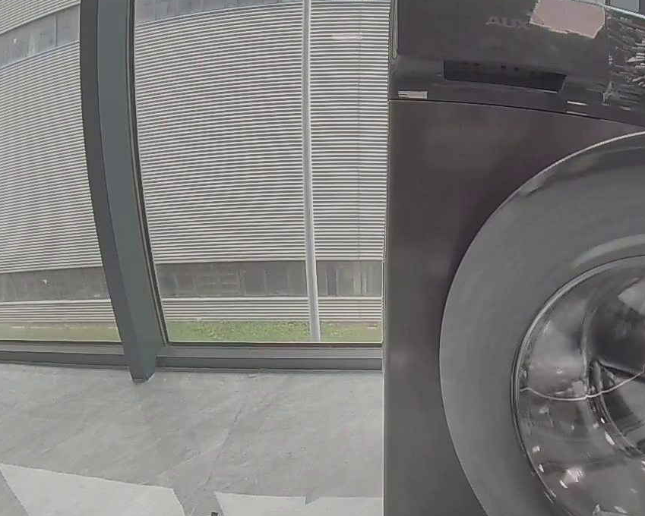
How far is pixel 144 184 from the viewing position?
123.9 centimetres

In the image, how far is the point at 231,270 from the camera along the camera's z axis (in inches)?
50.21

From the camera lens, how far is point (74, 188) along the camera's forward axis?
1248 millimetres

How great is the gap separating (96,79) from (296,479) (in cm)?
115.5

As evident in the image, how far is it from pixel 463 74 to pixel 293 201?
2.834ft

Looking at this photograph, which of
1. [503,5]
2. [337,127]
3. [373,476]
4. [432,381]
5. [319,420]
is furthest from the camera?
[337,127]

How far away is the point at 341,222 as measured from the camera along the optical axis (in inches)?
46.62

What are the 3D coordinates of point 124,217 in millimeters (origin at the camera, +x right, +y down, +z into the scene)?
(-600, -133, 1174)

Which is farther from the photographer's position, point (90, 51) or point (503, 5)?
point (90, 51)

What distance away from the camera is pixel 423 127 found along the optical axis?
1.221 ft

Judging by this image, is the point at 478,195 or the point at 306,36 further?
the point at 306,36

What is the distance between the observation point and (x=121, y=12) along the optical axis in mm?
1060

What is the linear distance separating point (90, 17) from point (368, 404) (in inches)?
52.68

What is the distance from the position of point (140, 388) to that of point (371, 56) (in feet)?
3.94

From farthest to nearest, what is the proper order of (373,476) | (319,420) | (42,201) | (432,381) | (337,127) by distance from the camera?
(42,201)
(337,127)
(319,420)
(373,476)
(432,381)

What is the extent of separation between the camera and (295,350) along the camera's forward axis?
1.28 metres

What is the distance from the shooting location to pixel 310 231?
1.20m

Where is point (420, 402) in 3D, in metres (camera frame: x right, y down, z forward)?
(0.117, 0.176, 0.449)

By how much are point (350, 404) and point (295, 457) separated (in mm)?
256

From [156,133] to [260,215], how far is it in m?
0.41

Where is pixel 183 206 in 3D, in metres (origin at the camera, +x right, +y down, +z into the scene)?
(-0.433, -0.164, 1.240)

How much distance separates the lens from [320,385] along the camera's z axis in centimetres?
116.1

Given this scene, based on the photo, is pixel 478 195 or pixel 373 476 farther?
pixel 373 476
